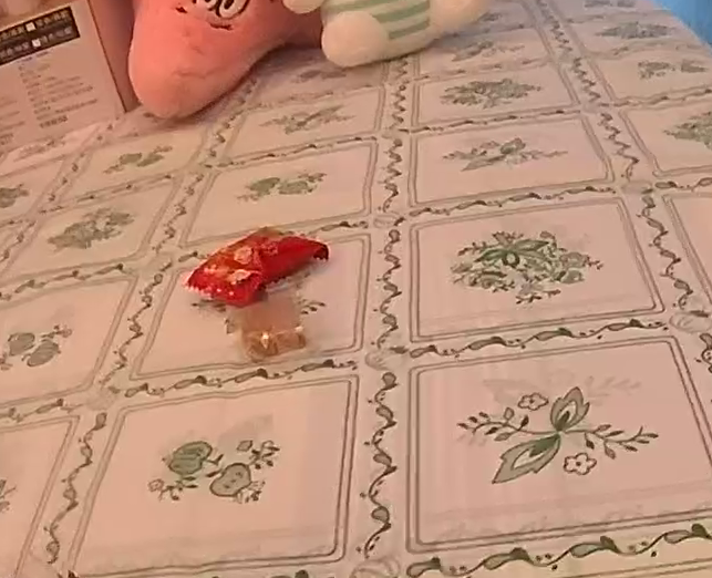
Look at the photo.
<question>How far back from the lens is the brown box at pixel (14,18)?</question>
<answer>54.0 centimetres</answer>
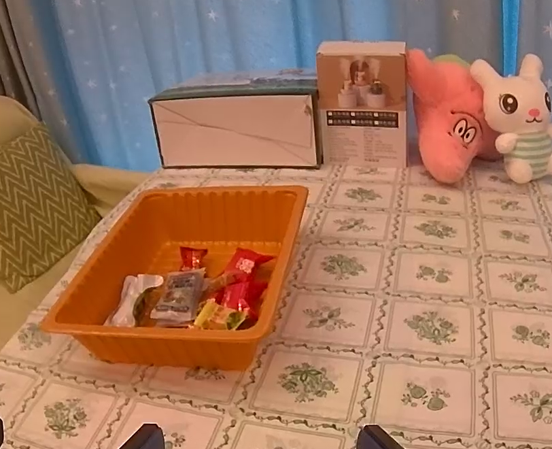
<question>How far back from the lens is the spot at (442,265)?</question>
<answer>55.0 centimetres</answer>
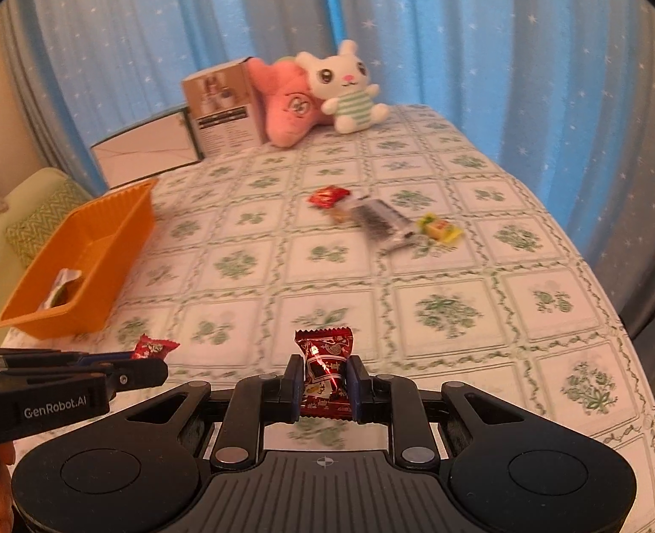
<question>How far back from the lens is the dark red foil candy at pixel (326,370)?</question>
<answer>13.4 centimetres</answer>
